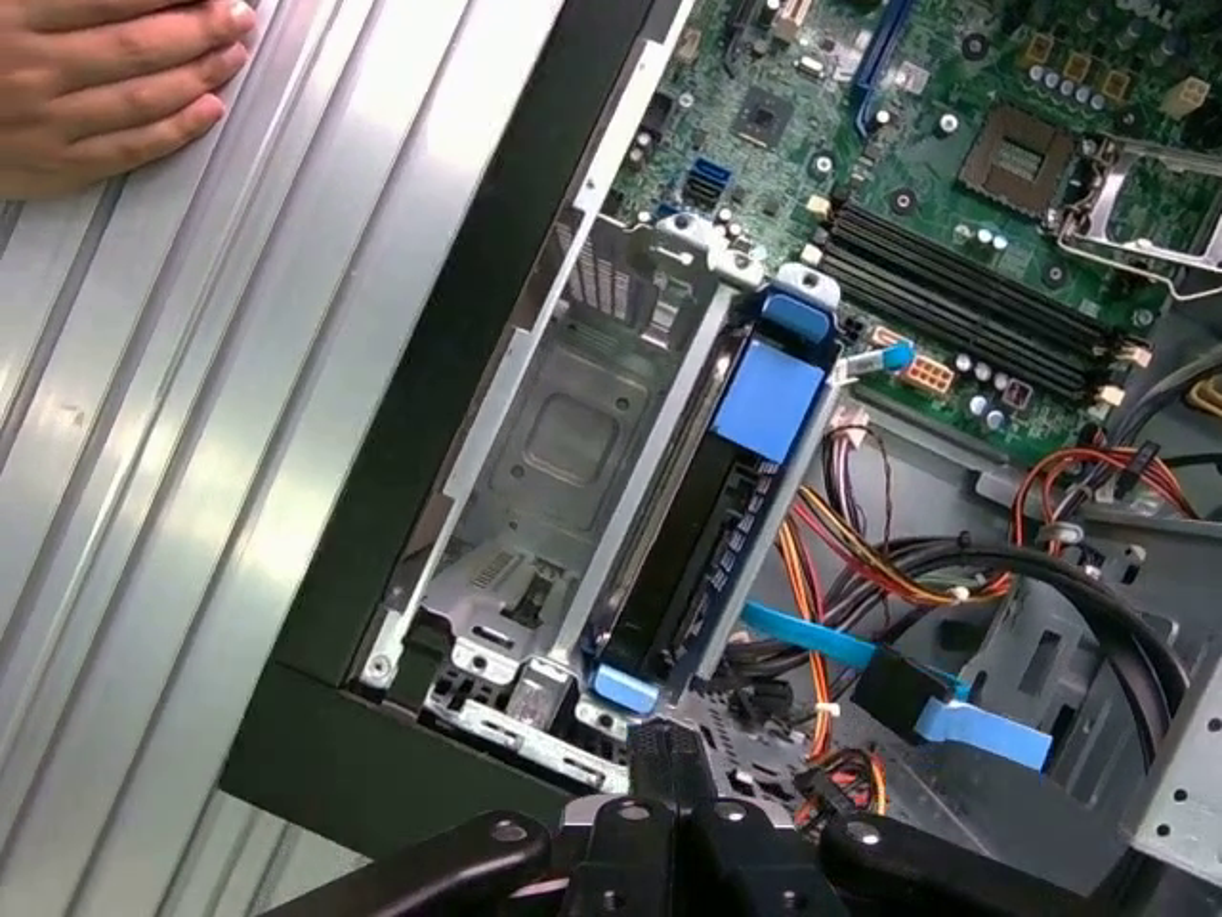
Input: Where along the depth axis is the square chip at <1020, 157>, counting from the camera? A rough figure will do.
Output: 33 cm.
Input: What does the square chip at <1020, 157> measure across? A rough figure will do.
Output: 4 cm.
